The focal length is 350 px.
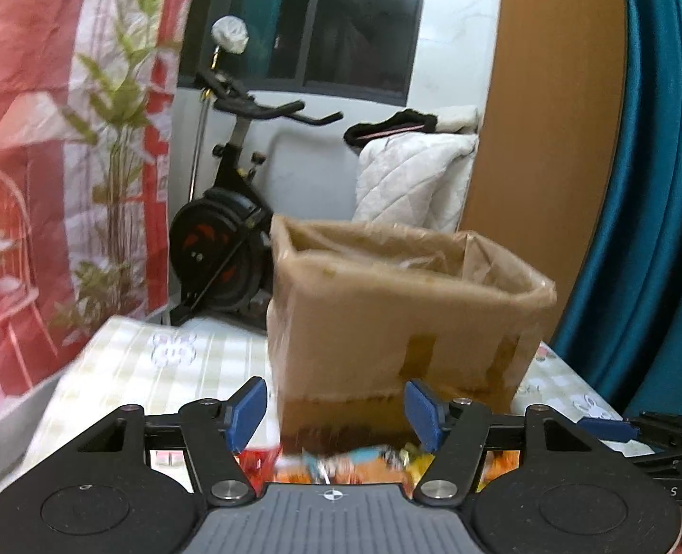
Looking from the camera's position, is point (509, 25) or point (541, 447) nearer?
point (541, 447)

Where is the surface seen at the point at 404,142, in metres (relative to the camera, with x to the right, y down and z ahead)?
(0.172, -0.365, 0.903)

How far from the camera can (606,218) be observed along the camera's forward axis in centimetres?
60.1

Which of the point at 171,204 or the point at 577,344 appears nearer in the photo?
the point at 577,344

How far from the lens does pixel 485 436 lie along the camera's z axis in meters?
0.077

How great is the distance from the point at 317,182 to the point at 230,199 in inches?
15.01

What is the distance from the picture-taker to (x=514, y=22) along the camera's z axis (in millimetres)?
529

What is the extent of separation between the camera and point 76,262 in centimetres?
76.0

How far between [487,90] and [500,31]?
0.145 metres

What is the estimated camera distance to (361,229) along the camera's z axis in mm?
469

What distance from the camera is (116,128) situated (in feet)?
2.491

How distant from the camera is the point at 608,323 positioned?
2.052 feet

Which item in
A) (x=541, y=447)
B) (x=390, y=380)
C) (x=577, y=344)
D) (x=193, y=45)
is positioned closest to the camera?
(x=541, y=447)

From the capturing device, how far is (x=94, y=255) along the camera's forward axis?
81.8 centimetres

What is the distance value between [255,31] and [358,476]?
190.3 centimetres

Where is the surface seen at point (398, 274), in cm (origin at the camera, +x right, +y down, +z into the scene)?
(4.6, -0.2, 28.3)

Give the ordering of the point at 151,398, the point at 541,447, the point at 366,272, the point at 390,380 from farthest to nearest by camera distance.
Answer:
the point at 151,398 → the point at 390,380 → the point at 366,272 → the point at 541,447

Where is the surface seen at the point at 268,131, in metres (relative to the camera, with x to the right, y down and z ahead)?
(-0.316, -0.645, 1.451)

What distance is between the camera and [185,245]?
1.393 metres

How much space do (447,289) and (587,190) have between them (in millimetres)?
573

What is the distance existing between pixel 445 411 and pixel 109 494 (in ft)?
0.300

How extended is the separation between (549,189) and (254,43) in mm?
1558

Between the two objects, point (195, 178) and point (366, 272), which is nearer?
point (366, 272)
